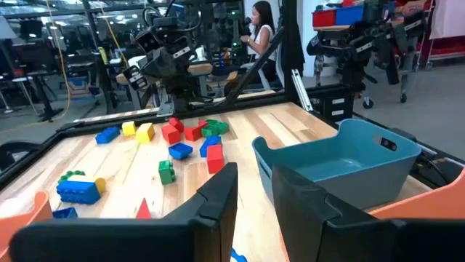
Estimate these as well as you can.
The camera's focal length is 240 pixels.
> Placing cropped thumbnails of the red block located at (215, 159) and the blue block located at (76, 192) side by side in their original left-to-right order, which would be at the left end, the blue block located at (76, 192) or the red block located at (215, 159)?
the blue block
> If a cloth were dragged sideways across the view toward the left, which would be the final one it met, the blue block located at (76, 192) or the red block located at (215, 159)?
the blue block
